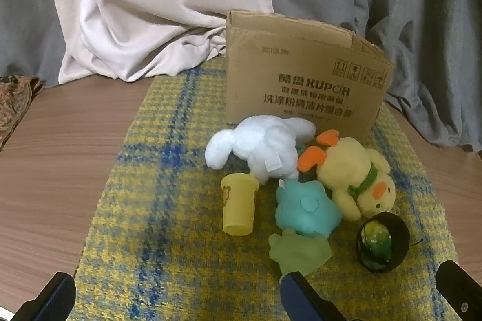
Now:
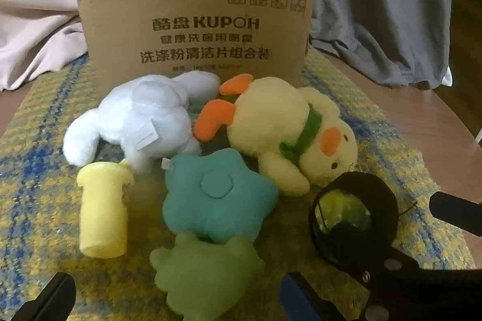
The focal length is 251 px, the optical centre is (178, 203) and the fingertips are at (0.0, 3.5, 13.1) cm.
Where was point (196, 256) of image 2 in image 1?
[300, 243]
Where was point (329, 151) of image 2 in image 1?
[377, 196]
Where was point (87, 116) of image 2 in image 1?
[224, 134]
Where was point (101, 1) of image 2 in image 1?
[247, 50]
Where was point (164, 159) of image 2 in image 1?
[281, 180]
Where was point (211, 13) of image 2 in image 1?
[320, 79]
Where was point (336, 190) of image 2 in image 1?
[376, 220]
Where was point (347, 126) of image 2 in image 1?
[392, 182]
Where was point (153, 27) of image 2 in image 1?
[279, 79]
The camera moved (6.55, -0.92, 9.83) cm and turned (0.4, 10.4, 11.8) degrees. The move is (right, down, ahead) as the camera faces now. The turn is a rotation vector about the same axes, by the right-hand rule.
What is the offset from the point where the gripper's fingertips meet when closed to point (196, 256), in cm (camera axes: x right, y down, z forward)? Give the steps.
Same point in image 1: (300, 243)
Lens distortion: too large to triangulate
Depth: about 12.3 cm
Right of the camera = (x - centre x) * depth / focal length = (196 - 178) * 12.3 / 251 = 0.9 cm
Down from the camera = (y - centre y) * depth / focal length = (256 - 203) * 12.3 / 251 = 2.6 cm
Offset = (right, down, depth) - fingertips = (0.9, 2.6, 12.3) - (0.0, 3.5, 13.1) = (0.9, -0.9, -0.8) cm
If I closed now, would that point be between the fingertips? maybe
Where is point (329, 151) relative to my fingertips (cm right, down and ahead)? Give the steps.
Same point in image 1: (377, 196)
Lens distortion: too large to triangulate
Depth: about 15.3 cm
Right of the camera: about 10.8 cm
Down from the camera: about -3.7 cm
Offset = (right, down, depth) - fingertips = (10.8, -3.7, 15.3) - (0.0, 3.5, 13.1) = (10.8, -7.2, 2.2) cm
If I closed now, would that point be between the fingertips? no
